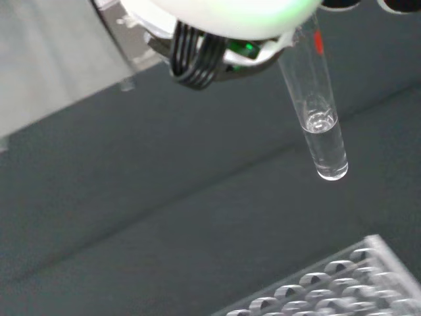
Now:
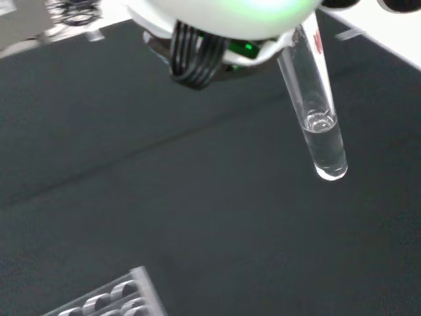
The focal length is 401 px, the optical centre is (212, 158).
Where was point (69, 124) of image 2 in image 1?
[251, 107]
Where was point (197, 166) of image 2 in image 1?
[393, 137]
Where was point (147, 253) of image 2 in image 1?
[358, 225]
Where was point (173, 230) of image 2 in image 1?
[382, 203]
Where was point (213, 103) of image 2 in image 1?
[397, 72]
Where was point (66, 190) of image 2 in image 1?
[262, 168]
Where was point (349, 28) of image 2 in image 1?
out of view
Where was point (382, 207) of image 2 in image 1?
out of view
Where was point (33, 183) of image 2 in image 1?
[231, 163]
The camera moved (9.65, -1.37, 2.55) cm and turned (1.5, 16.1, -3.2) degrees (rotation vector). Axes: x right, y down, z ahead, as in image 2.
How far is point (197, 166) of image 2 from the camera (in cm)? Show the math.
Match in image 1: (393, 137)
Lens distortion: small
Without the rotation = (393, 137) rotated by (-1.5, -16.1, 3.2) degrees = (270, 155)
Disparity in x = 270 − 197 = 73 px
Pixels from centre = 270 − 212 = 58 px
Depth = (focal length × move right − pixels from centre × move ahead) / disparity = (401 × 9.65 − 58 × 2.55) / 73 = (3869.65 − 147.9) / 73 = 3721.75 / 73 = 51.0 cm
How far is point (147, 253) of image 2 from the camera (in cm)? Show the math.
Match in image 1: (358, 225)
Lens distortion: small
Without the rotation = (358, 225) rotated by (-1.5, -16.1, 3.2) degrees = (236, 236)
Disparity in x = 236 − 147 = 89 px
Pixels from centre = 236 − 212 = 24 px
Depth = (focal length × move right − pixels from centre × move ahead) / disparity = (401 × 9.65 − 24 × 2.55) / 89 = (3869.65 − 61.2) / 89 = 3808.45 / 89 = 42.8 cm
